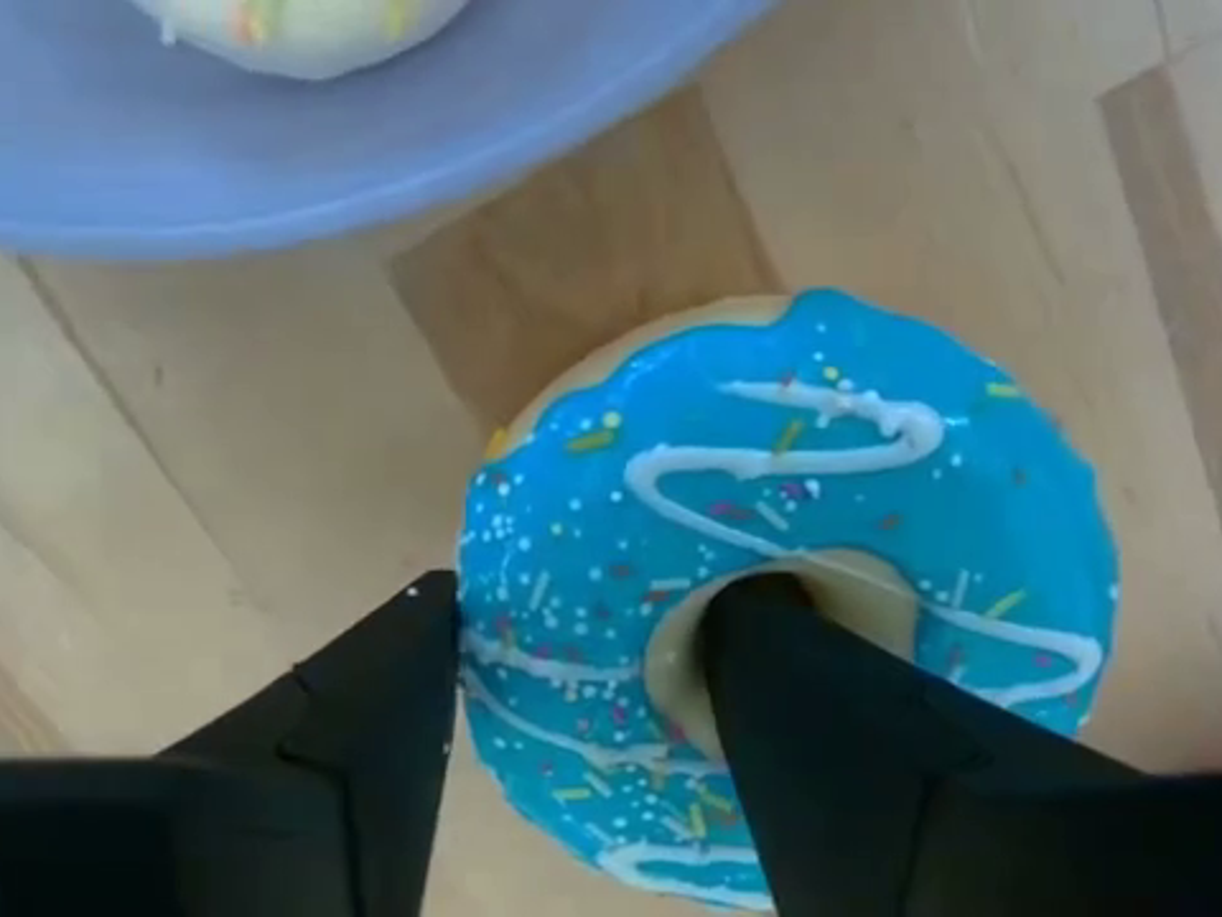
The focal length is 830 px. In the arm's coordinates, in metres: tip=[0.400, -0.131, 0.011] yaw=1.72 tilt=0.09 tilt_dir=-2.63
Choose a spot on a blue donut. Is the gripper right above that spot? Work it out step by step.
Blue donut: pixel (798, 434)
Going straight down, the gripper lands at: (589, 611)
Gap right in the picture ≈ 0.020 m
Gap up in the picture ≈ 0.028 m
Picture right, in the arm's axes = (cos(yaw), sin(yaw)) = (cos(1.72), sin(1.72)) = (-0.149, 0.989)
Picture up, in the arm's axes = (-sin(yaw), cos(yaw)) = (-0.989, -0.149)
Move = gap right · picture right + gap up · picture up = 0.020 · (-0.149, 0.989) + 0.028 · (-0.989, -0.149) = (-0.031, 0.016) m
Target = tip + move = (0.400, -0.131) + (-0.031, 0.016) = (0.369, -0.115) m
Length of the move = √((-0.031)² + 0.016²) = 0.035 m
Lined up (within 0.02 m)? 0.035 ≥ 0.02, so no
